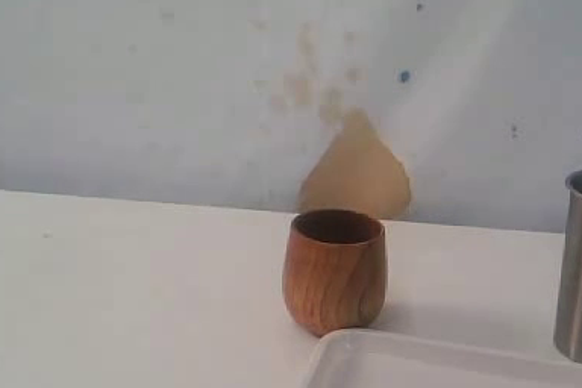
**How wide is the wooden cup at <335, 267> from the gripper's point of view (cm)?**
7.1 cm wide.

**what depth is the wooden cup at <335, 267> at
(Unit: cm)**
The wooden cup at <335, 267> sits about 48.8 cm away.

